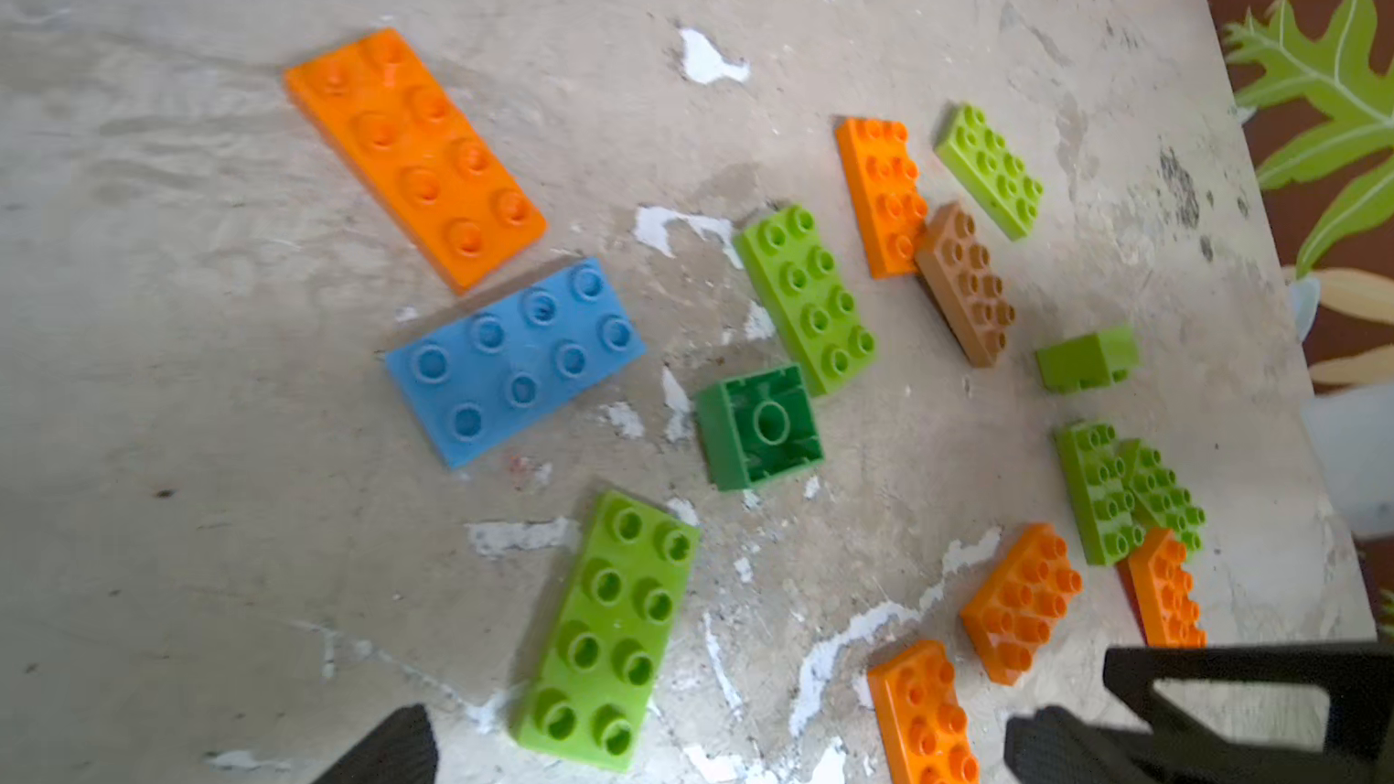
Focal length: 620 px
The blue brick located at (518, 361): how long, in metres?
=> Judging from the image, the blue brick located at (518, 361) is about 0.063 m long.
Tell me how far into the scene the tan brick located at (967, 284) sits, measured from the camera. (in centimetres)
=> The z-distance from the camera to the tan brick located at (967, 284) is 25.4 cm.
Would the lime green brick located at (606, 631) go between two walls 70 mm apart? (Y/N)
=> Y
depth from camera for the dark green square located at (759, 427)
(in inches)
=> In camera coordinates, the dark green square located at (759, 427) has a depth of 7.9 in.
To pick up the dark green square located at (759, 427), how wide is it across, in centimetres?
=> Side to side, the width of the dark green square located at (759, 427) is about 3.8 cm.
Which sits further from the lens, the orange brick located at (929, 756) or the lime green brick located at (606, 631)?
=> Ranking the lime green brick located at (606, 631) and the orange brick located at (929, 756) by depth, the farther comes out as the orange brick.
